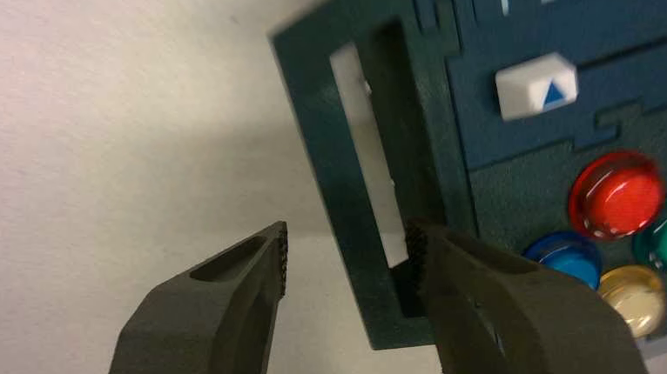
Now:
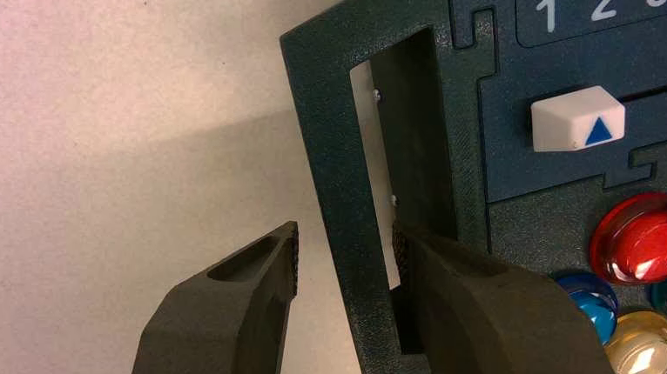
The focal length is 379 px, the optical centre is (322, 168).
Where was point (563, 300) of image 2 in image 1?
on the gripper
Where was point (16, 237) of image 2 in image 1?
[203, 212]
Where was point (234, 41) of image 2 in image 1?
hidden
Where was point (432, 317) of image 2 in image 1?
on the gripper
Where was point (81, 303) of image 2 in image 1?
hidden
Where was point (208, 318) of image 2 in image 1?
on the gripper
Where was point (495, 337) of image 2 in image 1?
on the gripper
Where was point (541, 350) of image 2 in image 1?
on the gripper
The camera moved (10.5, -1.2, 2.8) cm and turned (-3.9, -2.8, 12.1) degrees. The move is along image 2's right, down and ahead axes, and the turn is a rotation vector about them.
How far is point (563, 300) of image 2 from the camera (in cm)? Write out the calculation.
In image 1: it moves with the camera, so can't triangulate
Depth by eye ≈ 7.4 cm
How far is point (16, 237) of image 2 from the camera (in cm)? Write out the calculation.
In image 1: (203, 212)
Lens distortion: small
Corrected for the turn = (203, 212) rotated by (3.9, 2.8, -12.1) degrees = (233, 207)
Shift in x = 233 - 16 = 217 px
Pixels from centre = 233 - 322 = -89 px
Depth = (focal length × move right - pixels from centre × move ahead) / shift = (379 × 10.5 - (-89) × 2.8) / 217 = (3979.5 - (-249.2)) / 217 = 4228.7 / 217 = 19.5 cm
